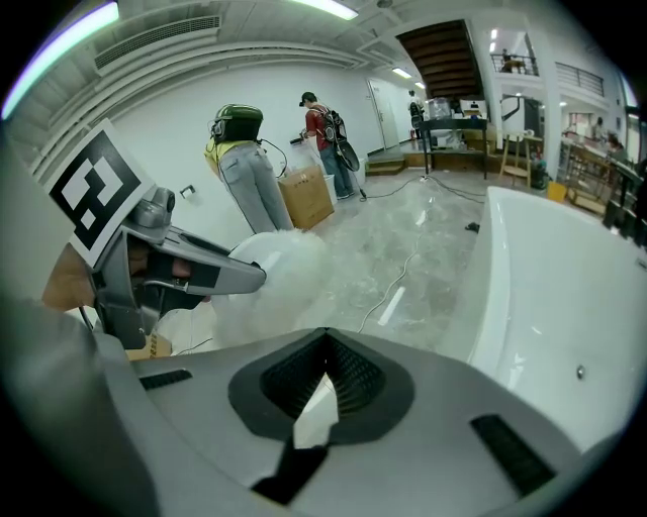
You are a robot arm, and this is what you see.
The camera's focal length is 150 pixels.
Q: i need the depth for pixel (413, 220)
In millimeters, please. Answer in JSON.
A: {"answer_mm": 1256}
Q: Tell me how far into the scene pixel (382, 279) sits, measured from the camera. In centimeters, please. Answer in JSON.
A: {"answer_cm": 90.9}
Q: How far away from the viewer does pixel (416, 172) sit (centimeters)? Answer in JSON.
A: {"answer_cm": 229.0}
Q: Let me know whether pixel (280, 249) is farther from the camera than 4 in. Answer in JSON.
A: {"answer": true}
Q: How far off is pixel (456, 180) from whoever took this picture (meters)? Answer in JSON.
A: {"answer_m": 1.645}
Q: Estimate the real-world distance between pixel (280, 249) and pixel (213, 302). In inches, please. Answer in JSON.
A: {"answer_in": 3.7}
